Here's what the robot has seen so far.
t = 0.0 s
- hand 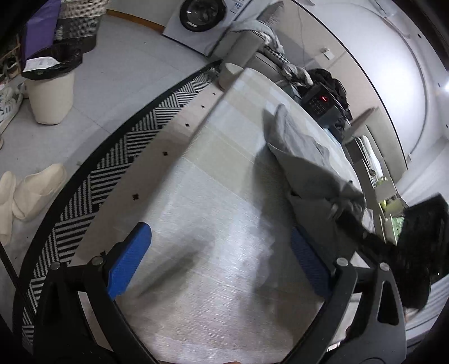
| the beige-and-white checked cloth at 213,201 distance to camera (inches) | 6 |
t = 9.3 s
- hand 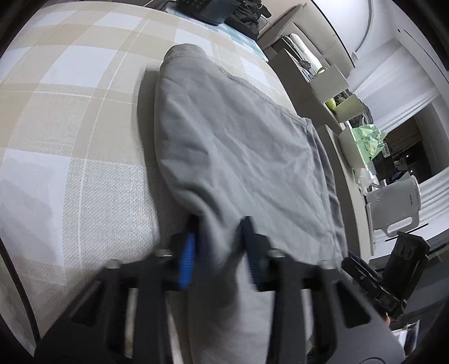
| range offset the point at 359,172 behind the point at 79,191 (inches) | 12 |
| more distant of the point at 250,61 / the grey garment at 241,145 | point at 250,61 |
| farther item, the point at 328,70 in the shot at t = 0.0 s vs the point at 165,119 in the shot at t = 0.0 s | point at 328,70 in the shot at t = 0.0 s |
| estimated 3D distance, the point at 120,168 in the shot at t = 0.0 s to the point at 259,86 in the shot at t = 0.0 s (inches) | 25 |
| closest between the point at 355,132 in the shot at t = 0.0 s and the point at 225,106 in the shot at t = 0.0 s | point at 225,106 in the shot at t = 0.0 s |
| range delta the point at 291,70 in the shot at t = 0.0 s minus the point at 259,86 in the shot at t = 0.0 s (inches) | 42 |
